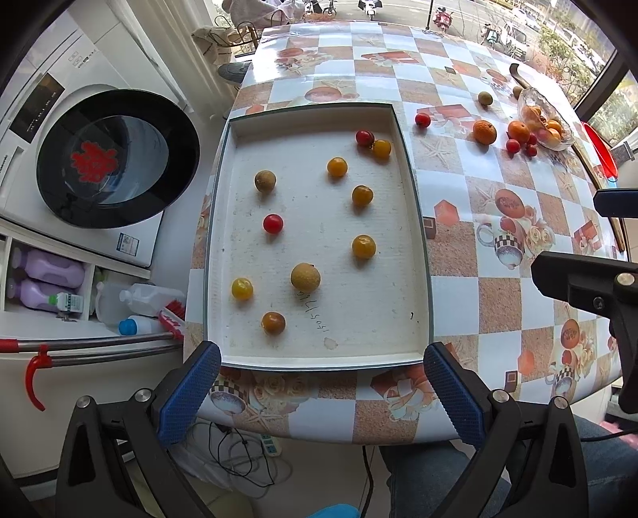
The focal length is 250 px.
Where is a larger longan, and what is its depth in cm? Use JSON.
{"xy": [305, 276], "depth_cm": 21.9}
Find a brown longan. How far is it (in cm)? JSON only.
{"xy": [265, 180], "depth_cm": 24.6}
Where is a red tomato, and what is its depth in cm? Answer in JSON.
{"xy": [364, 137], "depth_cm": 25.1}
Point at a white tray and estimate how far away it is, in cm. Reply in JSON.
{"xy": [415, 223], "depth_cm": 22.9}
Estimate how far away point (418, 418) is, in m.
0.205
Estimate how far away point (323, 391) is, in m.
0.222
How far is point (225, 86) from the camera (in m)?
0.829
